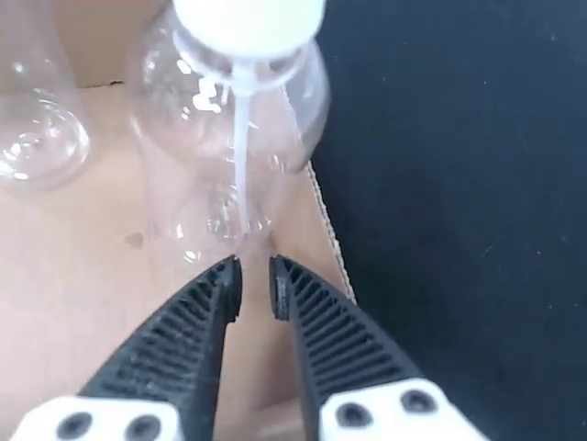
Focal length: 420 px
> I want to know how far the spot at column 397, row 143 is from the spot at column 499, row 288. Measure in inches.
3.0
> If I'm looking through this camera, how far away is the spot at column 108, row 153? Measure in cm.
16.5
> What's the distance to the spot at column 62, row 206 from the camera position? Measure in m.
0.155
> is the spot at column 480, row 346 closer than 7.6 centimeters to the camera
no
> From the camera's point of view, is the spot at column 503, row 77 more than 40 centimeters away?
no
